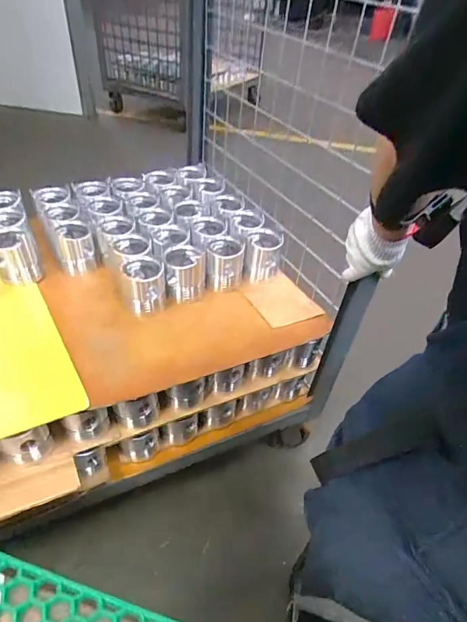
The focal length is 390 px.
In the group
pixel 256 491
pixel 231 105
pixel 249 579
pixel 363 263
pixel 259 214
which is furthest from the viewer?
pixel 231 105

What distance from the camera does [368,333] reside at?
74.7 cm

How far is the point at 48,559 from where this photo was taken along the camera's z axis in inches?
24.89

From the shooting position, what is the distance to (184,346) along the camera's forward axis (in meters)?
0.69

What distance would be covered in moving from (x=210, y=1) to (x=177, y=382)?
0.84 meters

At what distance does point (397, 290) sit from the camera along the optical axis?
713 millimetres

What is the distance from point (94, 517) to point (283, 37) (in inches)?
37.70

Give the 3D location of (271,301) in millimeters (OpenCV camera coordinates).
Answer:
(79, -1, 860)

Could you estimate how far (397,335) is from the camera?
744 mm

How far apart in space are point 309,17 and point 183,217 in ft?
1.27

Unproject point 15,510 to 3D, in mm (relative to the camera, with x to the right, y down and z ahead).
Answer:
(-323, 297, 504)

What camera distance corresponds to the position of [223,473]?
849 millimetres

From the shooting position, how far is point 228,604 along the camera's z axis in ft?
2.21

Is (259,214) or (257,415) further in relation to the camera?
(259,214)

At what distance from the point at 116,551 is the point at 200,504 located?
20.1 cm

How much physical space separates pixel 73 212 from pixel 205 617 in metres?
0.91

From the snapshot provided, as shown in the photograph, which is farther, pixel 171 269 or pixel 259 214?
pixel 259 214

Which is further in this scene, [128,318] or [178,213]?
[178,213]

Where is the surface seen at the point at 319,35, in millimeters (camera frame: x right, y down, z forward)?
(138, -426, 794)

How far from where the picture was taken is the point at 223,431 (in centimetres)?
80.4

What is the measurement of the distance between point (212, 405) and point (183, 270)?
10.41 inches

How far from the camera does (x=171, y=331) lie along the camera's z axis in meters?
0.72

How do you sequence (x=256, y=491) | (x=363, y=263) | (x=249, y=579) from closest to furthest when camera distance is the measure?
(x=363, y=263), (x=249, y=579), (x=256, y=491)
